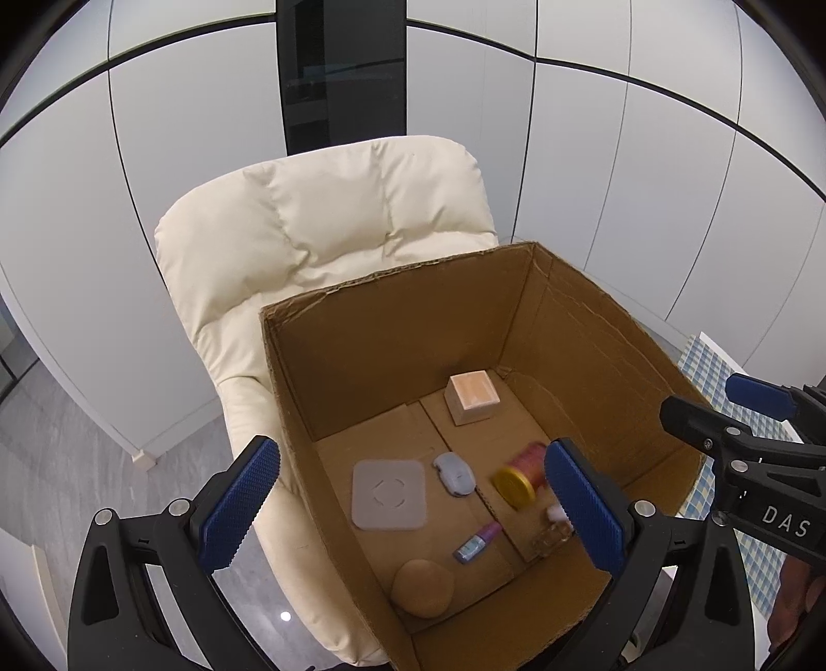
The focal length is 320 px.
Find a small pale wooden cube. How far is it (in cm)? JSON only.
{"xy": [473, 396], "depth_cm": 37.9}
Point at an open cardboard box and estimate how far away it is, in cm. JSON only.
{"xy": [584, 331], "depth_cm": 30.4}
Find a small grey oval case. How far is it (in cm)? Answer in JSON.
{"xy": [455, 473], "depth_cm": 33.9}
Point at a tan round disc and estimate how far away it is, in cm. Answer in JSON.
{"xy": [422, 589], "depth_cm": 25.1}
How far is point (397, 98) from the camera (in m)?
0.681
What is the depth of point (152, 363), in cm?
62.4
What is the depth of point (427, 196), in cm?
44.6
